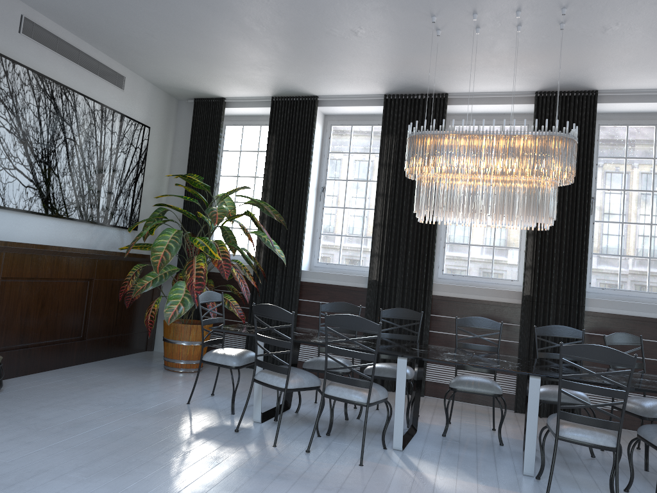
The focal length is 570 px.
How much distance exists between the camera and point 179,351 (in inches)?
239

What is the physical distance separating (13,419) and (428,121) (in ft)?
15.7

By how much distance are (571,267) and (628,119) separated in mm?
1742

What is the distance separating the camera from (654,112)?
5932 mm

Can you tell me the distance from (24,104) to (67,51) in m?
0.82

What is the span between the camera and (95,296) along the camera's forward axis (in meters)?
6.17

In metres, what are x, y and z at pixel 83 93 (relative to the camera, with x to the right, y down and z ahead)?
(-2.50, -1.33, 5.81)

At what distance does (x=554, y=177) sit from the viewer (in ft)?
13.2

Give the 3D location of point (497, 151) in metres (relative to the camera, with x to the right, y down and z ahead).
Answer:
(1.24, -0.53, 4.16)

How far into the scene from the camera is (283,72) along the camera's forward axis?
6.14m

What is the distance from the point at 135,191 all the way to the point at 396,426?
14.0 feet

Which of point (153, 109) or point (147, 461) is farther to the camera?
point (153, 109)

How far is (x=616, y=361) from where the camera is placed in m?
3.24

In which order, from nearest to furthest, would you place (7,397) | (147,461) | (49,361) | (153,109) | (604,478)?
(147,461) < (604,478) < (7,397) < (49,361) < (153,109)

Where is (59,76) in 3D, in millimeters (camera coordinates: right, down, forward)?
(-2588, -1413, 5467)

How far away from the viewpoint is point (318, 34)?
16.6ft

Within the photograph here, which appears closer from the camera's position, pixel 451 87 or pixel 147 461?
pixel 147 461

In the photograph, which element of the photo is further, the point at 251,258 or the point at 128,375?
the point at 251,258

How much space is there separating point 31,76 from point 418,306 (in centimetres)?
439

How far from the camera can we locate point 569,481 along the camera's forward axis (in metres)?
3.77

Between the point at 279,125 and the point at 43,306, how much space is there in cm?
329

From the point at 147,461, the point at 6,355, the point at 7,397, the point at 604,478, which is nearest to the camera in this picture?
the point at 147,461

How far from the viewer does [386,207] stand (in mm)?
6394
